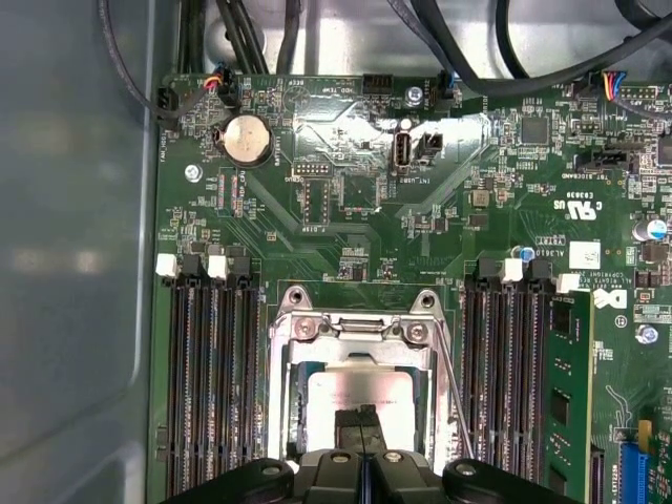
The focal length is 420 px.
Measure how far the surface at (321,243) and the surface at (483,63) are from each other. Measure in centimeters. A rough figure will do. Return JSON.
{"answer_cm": 11}
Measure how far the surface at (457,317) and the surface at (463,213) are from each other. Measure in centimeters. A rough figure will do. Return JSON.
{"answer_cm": 4}
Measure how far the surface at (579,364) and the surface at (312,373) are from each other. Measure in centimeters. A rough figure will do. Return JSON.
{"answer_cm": 10}
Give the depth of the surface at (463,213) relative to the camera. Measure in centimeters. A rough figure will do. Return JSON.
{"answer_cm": 18}
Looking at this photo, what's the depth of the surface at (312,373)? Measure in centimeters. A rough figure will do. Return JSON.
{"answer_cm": 17}
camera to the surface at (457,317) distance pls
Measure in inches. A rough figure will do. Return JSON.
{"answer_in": 7}
